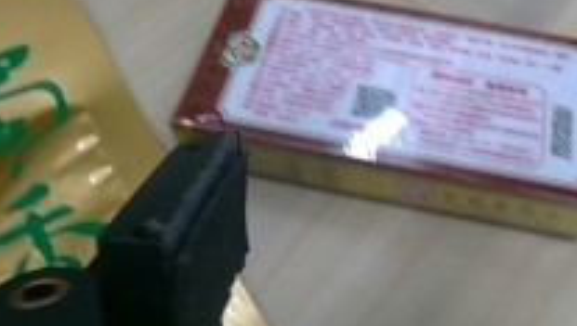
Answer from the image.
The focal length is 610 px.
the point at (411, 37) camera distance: 18.0 cm
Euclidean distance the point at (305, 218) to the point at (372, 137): 3.4 cm
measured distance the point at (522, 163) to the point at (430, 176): 2.6 cm
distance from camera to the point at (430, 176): 16.2 cm
